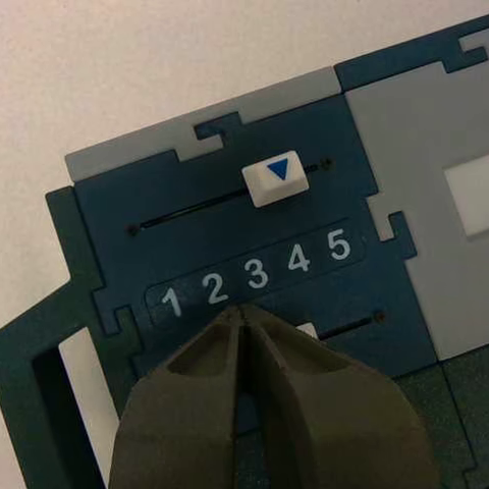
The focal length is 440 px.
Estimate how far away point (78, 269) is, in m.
0.15
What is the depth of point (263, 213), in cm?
15.1
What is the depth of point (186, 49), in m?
0.24
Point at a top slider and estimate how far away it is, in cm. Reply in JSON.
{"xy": [275, 178], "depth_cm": 13.6}
